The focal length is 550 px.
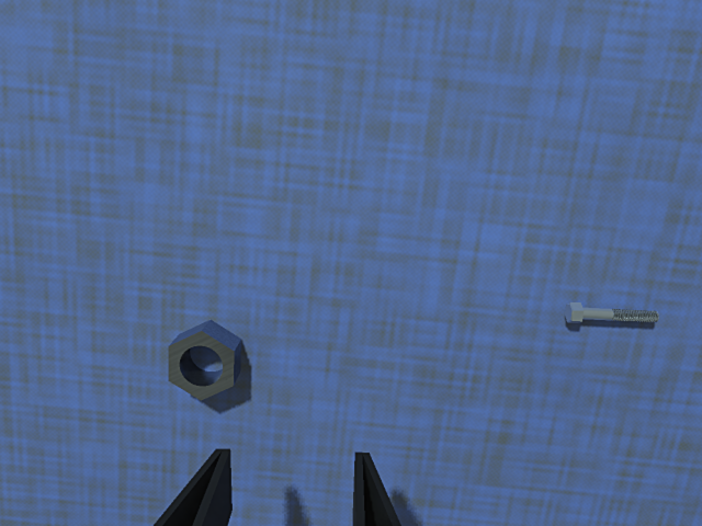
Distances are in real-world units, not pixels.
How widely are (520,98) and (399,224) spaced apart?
0.132 feet

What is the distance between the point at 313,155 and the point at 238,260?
0.032m

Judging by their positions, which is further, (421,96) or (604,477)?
(604,477)

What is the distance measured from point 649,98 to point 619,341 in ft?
0.195

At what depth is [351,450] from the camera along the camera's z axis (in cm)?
14.8

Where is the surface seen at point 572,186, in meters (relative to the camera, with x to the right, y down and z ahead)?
(0.053, -0.018, 0.131)

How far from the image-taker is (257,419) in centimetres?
14.7

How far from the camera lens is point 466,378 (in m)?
0.143

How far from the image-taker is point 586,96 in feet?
0.414

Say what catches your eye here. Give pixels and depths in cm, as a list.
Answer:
- nut [197, 376]: 14.0 cm
- bolt [603, 313]: 13.4 cm

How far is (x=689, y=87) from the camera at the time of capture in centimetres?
12.5

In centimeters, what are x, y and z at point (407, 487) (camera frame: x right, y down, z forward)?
(1.6, 6.2, 15.1)

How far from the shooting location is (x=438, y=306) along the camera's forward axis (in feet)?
0.454

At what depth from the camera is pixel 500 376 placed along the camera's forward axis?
14.3 cm

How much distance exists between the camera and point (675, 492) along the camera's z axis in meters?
0.150

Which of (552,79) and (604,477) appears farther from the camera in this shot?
(604,477)

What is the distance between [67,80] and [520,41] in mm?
104

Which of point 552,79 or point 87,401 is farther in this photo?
point 87,401
